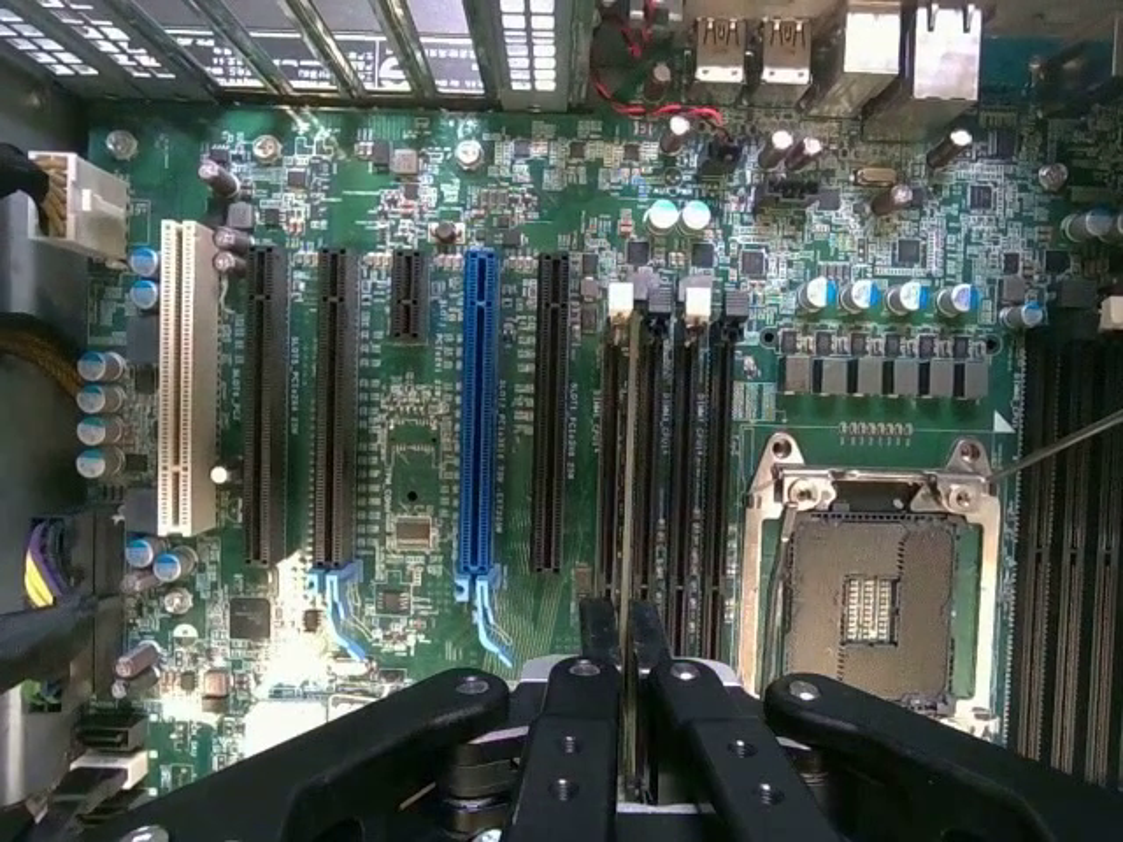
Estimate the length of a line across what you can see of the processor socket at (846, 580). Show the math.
Real span ≈ 7.6 cm
Edge pixels: (743, 577), (997, 585)
Span in the image = √((997 − 743)² + (585 − 577)²) = 254 px
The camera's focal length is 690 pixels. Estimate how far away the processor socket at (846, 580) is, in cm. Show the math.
Distance from the camera = focal length × real span / span in the image = 690 × 7.6 / 254 = 20.6 cm
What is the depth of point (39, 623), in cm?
13.9
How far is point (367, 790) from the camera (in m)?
0.086
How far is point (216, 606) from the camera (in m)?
0.200
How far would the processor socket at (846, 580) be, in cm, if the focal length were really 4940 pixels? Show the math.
Distance from the camera = focal length × real span / span in the image = 4940 × 7.6 / 254 = 147.8 cm
